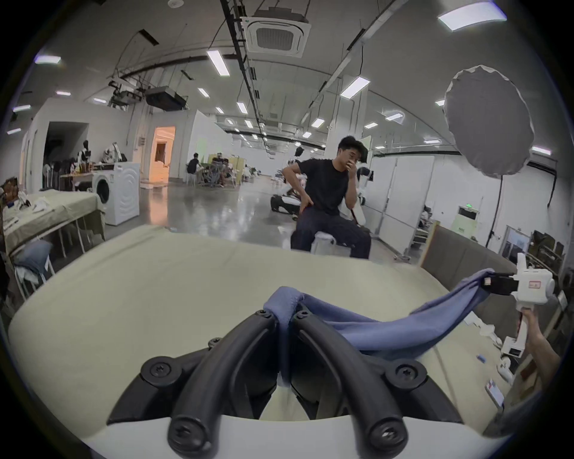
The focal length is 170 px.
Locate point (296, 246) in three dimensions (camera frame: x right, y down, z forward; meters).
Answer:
(0.061, 0.108, 1.157)

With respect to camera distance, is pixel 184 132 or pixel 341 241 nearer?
pixel 341 241

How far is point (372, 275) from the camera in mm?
820

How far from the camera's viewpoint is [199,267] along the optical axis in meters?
0.601

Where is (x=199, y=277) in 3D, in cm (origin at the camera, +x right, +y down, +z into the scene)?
(-31.6, 17.0, 54.9)

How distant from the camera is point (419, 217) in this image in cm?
219.0

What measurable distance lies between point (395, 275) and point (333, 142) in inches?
221.54

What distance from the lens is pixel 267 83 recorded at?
504.3 cm

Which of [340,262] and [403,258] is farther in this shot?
[403,258]

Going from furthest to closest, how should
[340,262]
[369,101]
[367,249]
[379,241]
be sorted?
1. [369,101]
2. [379,241]
3. [367,249]
4. [340,262]

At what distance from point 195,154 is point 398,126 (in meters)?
8.616

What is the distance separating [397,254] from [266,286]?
287.4 cm

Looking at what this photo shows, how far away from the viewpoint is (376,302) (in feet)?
1.936

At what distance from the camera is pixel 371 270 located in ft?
2.875

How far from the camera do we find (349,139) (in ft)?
3.668

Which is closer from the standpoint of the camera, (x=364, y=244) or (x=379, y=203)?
(x=364, y=244)

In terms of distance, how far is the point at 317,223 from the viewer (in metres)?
1.337

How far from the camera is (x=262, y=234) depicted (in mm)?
2510

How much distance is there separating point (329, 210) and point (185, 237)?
3.573ft

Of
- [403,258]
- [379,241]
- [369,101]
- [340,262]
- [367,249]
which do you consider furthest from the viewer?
[369,101]

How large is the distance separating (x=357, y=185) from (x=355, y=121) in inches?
178.56

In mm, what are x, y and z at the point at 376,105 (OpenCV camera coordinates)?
(3603, -5029, 5021)

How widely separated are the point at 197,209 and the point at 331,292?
10.563 feet
